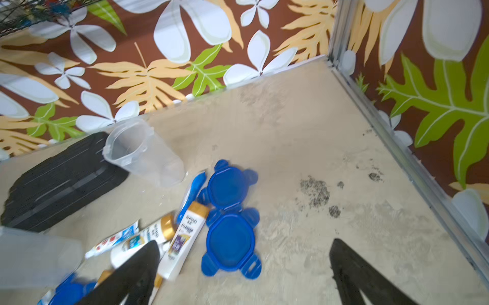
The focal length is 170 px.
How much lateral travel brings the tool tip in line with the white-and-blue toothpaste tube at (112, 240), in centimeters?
Left 26.1 centimeters
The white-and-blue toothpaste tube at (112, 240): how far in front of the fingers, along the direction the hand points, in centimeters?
16.7 centimeters
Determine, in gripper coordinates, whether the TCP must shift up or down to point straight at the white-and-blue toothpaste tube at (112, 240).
Down
